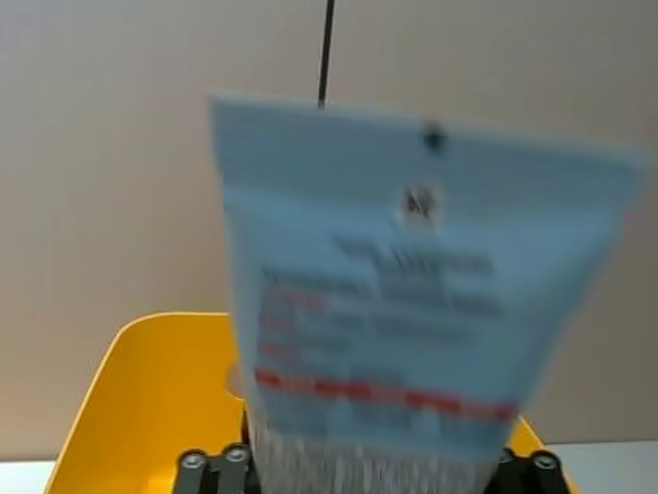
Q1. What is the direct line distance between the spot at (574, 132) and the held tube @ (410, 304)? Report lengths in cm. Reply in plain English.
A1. Taking depth into account, the spot at (574, 132) and the held tube @ (410, 304) are 34.1 centimeters apart.

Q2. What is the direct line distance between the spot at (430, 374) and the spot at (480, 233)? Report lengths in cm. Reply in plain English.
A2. Taking depth into account, the spot at (430, 374) and the spot at (480, 233) are 2.9 centimeters apart.

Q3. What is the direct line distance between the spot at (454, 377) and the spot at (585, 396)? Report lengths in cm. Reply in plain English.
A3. Taking depth into account, the spot at (454, 377) and the spot at (585, 396) are 41.6 centimeters apart.

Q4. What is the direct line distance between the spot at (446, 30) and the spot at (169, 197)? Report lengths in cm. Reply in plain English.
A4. Taking depth into account, the spot at (446, 30) and the spot at (169, 197) are 18.8 centimeters apart.

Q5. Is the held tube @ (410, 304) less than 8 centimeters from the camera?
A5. no

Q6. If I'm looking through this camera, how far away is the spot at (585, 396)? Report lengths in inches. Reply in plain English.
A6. The spot at (585, 396) has a depth from the camera of 18.5 inches.

